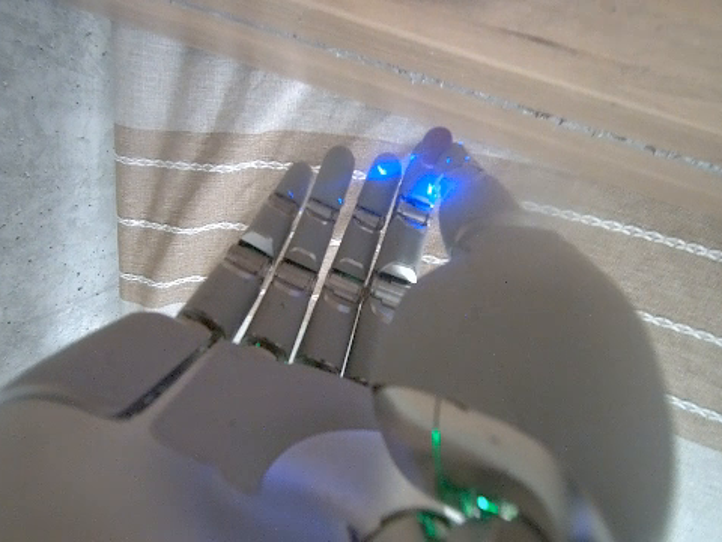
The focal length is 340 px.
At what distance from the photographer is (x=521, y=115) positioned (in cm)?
27.7

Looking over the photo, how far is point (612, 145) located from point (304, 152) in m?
0.401

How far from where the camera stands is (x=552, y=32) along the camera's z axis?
14.0cm

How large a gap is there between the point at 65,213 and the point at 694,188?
0.936 meters

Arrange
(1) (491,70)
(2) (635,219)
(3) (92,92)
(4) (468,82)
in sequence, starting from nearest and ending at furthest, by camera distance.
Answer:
(1) (491,70) < (4) (468,82) < (2) (635,219) < (3) (92,92)

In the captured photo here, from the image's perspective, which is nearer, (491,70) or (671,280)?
(491,70)

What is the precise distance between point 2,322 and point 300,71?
659 mm

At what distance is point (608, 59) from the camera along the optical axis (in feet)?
0.481

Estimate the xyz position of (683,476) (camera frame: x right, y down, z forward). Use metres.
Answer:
(0.528, 0.313, 0.572)

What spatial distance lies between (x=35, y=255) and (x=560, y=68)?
81.4 centimetres

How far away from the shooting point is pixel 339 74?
355 mm

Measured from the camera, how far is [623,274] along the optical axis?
0.521m

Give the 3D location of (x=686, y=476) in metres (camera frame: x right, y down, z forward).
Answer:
(0.531, 0.312, 0.571)

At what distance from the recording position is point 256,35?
12.20 inches

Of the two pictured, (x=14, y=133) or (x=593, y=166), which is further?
(x=14, y=133)

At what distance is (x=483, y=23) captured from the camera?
14.9 centimetres

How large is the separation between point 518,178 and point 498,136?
12.9cm

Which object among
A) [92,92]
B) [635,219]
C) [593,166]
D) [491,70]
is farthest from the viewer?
[92,92]

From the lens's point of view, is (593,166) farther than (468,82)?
Yes

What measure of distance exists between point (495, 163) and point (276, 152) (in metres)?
0.343

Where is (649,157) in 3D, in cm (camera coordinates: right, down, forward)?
(22.5, -8.2, 27.9)

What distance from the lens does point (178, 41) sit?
529 millimetres

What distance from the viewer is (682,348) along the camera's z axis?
52.9 centimetres
